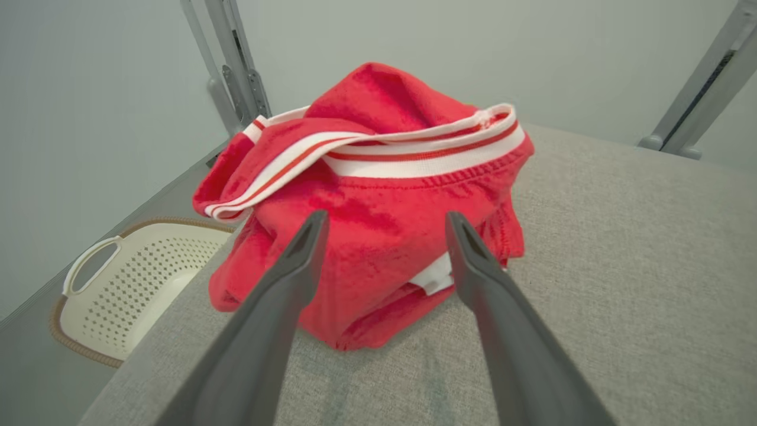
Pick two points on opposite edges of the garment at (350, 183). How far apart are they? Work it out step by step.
Physical size ≈ 13.7 cm
Opposite edges: (308, 107), (423, 315)
Size in pixels = √((423 - 308)² + (315 - 107)²) = 238 px
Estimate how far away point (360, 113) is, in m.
0.15
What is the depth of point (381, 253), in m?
0.12
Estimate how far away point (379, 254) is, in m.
0.12
